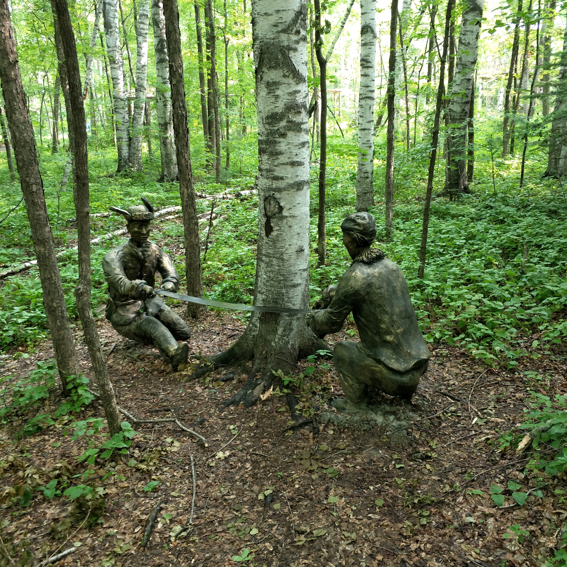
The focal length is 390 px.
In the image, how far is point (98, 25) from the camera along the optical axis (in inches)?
606

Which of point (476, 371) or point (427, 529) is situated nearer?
point (427, 529)

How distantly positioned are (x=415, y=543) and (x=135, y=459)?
7.14 ft

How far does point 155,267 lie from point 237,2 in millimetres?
16691

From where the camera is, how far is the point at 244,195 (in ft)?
42.6

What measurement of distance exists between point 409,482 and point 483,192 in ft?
31.6

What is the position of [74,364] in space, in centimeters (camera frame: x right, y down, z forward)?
(-213, 82, 395)

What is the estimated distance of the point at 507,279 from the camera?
5554mm

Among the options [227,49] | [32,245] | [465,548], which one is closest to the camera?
[465,548]

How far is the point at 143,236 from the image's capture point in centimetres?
470

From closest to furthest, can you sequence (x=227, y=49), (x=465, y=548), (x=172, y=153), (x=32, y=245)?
(x=465, y=548)
(x=32, y=245)
(x=172, y=153)
(x=227, y=49)

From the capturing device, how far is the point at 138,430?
3.50 metres

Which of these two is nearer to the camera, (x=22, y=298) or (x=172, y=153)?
(x=22, y=298)

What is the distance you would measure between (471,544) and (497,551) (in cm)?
13

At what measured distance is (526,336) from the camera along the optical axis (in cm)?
444

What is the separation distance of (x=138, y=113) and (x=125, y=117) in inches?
34.0

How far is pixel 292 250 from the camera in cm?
372

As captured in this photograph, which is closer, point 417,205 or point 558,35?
point 417,205

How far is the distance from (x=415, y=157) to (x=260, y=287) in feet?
20.3

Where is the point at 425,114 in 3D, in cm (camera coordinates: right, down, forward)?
(590, -700, 1616)

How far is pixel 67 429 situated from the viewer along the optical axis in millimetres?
3564

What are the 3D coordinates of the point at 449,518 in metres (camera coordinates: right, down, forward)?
(1.06, 1.49, 2.48)

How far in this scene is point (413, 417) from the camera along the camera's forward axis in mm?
3301
